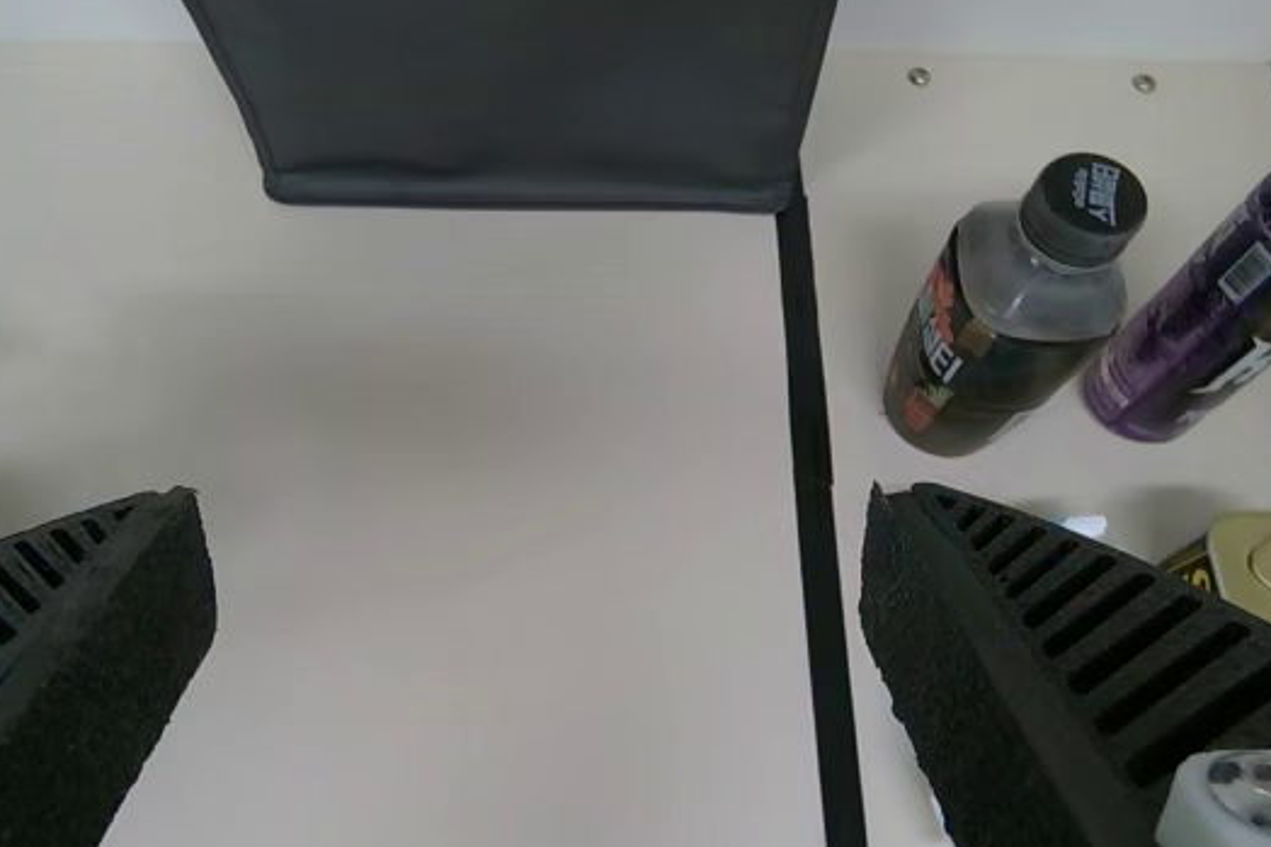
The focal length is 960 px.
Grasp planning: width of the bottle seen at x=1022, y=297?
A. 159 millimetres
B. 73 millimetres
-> B. 73 millimetres
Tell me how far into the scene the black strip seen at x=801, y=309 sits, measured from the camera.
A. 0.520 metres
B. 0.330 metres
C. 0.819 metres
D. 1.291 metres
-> A. 0.520 metres
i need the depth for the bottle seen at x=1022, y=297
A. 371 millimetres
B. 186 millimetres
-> A. 371 millimetres
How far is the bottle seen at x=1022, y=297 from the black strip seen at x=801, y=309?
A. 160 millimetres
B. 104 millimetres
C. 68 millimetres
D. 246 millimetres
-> A. 160 millimetres
